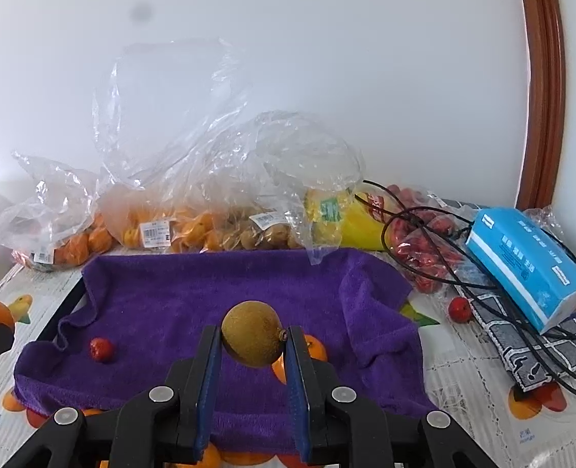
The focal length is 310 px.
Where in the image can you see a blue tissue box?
(527, 264)

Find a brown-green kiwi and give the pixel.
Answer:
(252,334)

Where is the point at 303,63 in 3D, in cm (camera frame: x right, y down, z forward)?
(2.9, -25.7, 42.3)

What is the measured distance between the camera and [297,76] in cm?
43.4

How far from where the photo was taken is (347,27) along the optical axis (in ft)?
1.30

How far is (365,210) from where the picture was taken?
0.42 metres

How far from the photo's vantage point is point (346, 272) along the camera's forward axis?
0.33m

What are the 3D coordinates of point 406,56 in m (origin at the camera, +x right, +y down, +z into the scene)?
(0.193, -0.278, 0.412)

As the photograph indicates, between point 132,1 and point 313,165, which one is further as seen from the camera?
point 132,1

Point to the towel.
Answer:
(196, 306)

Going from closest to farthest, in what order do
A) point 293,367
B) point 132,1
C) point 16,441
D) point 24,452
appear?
point 24,452, point 293,367, point 16,441, point 132,1

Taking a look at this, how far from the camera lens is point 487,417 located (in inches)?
7.48

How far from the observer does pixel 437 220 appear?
1.269 ft

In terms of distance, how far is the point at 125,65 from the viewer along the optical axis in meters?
0.28

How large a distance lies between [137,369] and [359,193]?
37.1cm

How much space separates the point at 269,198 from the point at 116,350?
9.29 inches

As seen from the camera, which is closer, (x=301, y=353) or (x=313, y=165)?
(x=301, y=353)

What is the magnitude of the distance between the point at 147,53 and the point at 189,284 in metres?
0.28

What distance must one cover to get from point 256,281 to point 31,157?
340mm

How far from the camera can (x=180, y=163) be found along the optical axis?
0.34 m
